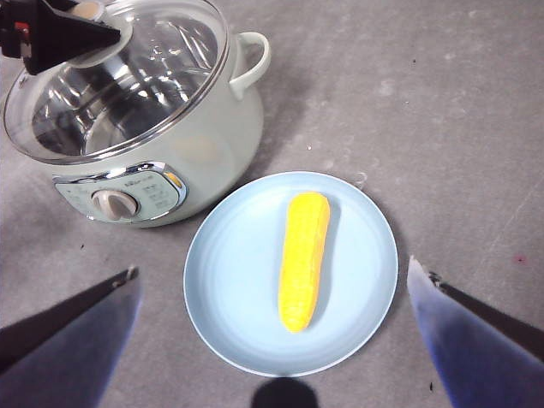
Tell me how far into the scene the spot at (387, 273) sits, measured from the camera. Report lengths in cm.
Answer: Depth: 33.4 cm.
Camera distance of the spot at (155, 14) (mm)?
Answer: Estimated at 445 mm.
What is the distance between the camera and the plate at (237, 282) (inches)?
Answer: 14.8 in from the camera.
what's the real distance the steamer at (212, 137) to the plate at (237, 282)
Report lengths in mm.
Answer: About 142 mm.
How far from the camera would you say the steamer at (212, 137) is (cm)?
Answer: Its depth is about 36.1 cm.
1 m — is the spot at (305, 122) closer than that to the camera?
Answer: yes
